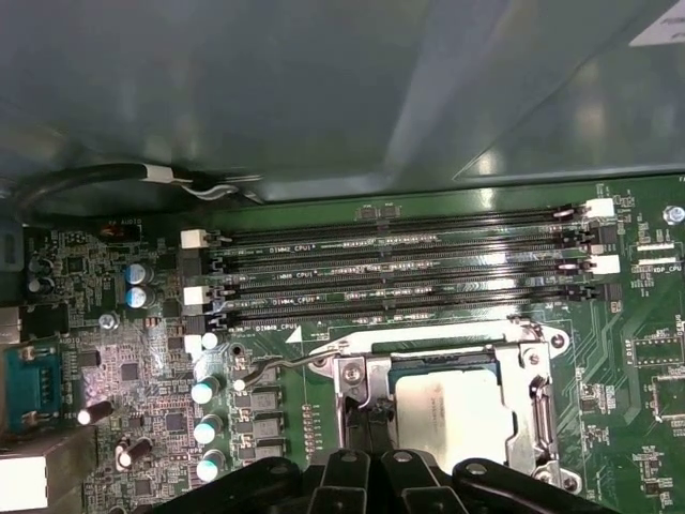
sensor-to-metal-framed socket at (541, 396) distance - 0.161 m
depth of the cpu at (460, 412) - 0.159 m
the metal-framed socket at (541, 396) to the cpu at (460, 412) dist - 0.032 m
